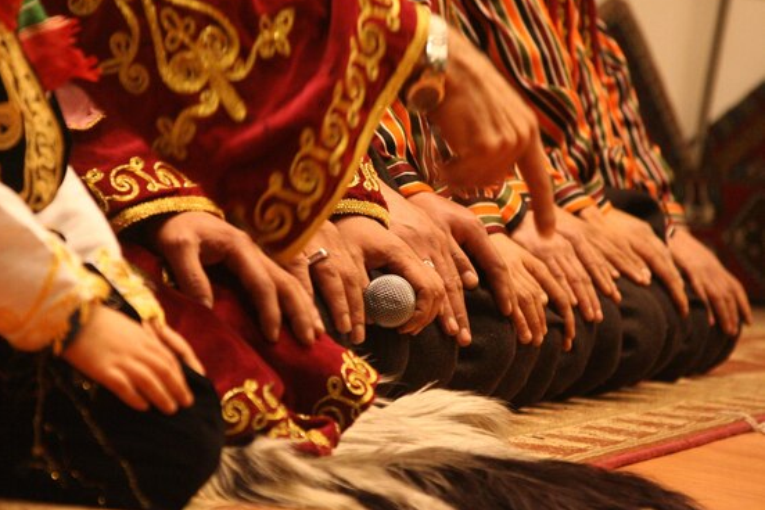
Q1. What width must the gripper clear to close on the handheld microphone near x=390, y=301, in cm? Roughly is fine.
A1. 5 cm

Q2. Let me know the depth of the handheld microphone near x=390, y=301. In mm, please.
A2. 2034 mm

